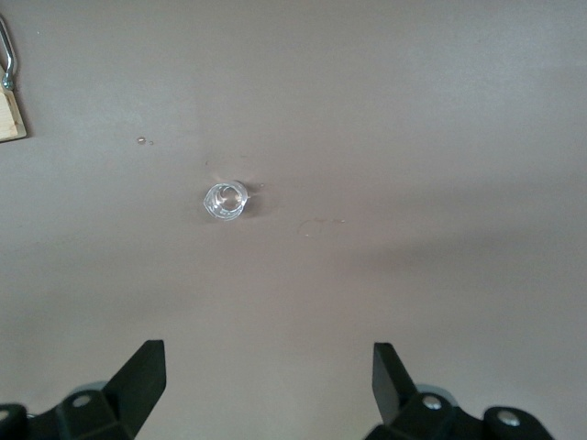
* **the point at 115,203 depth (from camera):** 51.1 centimeters.
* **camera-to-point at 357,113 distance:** 48.8 centimeters.
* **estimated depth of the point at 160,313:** 55.0 centimeters.
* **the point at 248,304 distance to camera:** 54.9 centimeters.
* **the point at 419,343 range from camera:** 56.9 centimeters.
